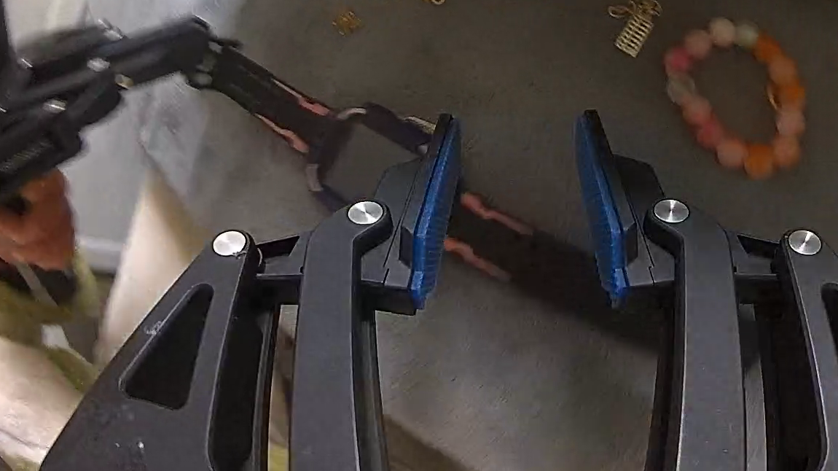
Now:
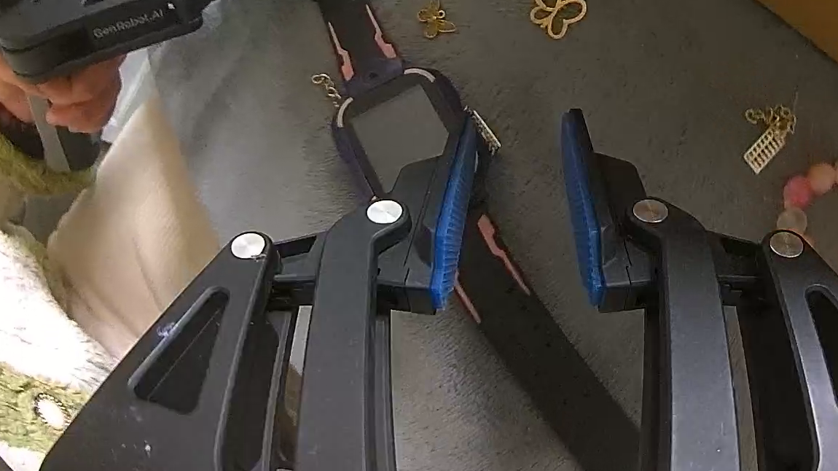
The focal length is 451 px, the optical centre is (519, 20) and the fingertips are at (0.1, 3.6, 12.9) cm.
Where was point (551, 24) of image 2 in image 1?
out of view
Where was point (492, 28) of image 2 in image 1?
[390, 12]
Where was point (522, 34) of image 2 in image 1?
[413, 9]
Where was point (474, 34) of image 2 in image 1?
[376, 22]
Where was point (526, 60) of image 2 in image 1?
[420, 28]
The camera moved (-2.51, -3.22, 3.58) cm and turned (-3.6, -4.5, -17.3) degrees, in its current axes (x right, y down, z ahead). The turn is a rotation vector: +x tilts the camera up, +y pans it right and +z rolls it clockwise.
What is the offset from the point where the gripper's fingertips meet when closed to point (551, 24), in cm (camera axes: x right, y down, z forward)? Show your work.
Same point in image 1: out of view, so can't triangulate
Depth by eye ≈ 14.4 cm
Right of the camera = (x − centre x) × depth / focal length = (551 − 519) × 14.4 / 451 = 1.0 cm
Down from the camera = (y − centre y) × depth / focal length = (24 − 20) × 14.4 / 451 = 0.1 cm
From the fingertips = (right, down, depth) − fingertips = (1.0, 0.1, 14.4) − (0.1, 3.6, 12.9) = (0.9, -3.5, 1.5) cm
Is that point where the fingertips would close? no
